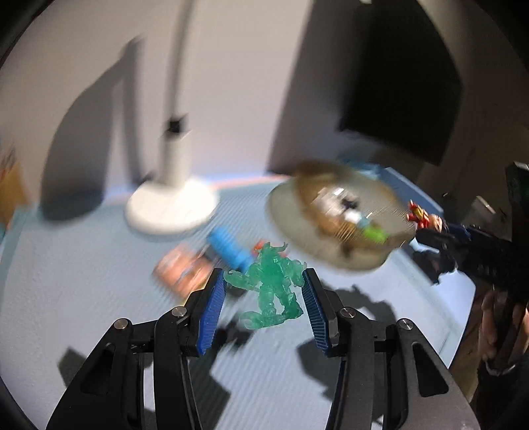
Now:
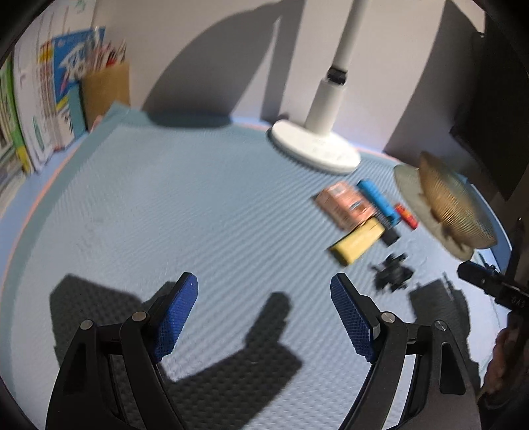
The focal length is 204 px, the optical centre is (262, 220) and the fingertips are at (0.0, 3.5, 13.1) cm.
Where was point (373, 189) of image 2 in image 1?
[223, 238]
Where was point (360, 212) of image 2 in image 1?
[187, 282]
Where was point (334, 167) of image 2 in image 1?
[181, 227]
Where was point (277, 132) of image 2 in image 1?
[131, 203]
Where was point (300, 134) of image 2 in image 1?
[152, 198]
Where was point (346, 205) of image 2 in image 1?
[174, 279]
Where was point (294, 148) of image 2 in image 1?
[142, 219]
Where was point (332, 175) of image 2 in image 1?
[180, 237]
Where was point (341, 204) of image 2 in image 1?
[168, 279]
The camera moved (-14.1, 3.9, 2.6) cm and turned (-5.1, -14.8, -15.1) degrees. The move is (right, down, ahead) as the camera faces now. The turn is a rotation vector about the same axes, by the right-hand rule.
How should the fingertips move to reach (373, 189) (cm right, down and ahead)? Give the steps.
Match in image 1: (223, 238)
Lens distortion: too large to triangulate
Depth ≈ 25.5 cm
Right of the camera ≈ 15.7 cm
Down from the camera ≈ -4.4 cm
Offset = (right, down, depth) - fingertips = (15.7, -4.4, 25.5) - (0.0, 3.5, 13.1) = (15.7, -7.9, 12.4) cm
Between the fingers? no
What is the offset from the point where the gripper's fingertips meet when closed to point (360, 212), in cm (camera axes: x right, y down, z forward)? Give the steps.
Match in image 1: (187, 282)
Lens distortion: too large to triangulate
Depth ≈ 20.0 cm
Right of the camera ≈ 10.5 cm
Down from the camera ≈ -0.9 cm
Offset = (right, down, depth) - fingertips = (10.5, -0.9, 20.0) - (0.0, 3.5, 13.1) = (10.5, -4.4, 6.9) cm
Between the fingers? no
